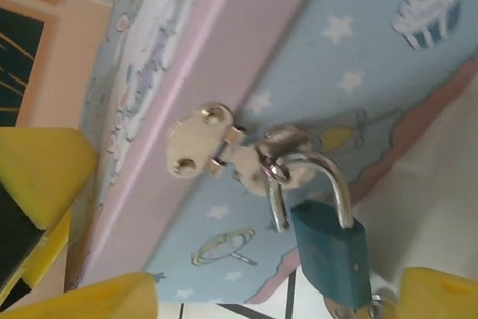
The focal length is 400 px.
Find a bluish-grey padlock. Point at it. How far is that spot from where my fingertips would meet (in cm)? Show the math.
Where the fingertips would meet: pixel (277, 291), depth ≈ 9.3 cm
Bluish-grey padlock: pixel (333, 253), depth ≈ 10.7 cm
Forward = object depth - fingertip depth = 10.7 - 9.3 = 1.4 cm
Right of the fingertips ≈ 1.5 cm
Down from the fingertips ≈ -0.5 cm
Straight-line distance = √(forward² + right² + down²) = √(1.4² + 1.5² + (-0.5)²) = 2.1 cm
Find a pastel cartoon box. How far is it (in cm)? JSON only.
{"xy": [333, 15], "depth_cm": 8.5}
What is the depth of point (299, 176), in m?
0.110
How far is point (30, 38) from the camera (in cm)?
64.2
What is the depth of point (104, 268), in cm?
11.9
